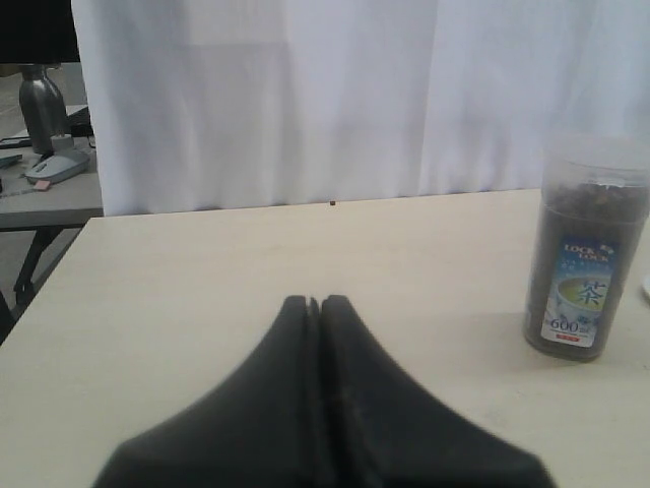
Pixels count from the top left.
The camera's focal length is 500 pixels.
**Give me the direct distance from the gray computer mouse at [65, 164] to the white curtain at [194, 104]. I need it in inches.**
About 16.0 in

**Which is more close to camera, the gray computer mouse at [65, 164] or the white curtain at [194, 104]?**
The white curtain

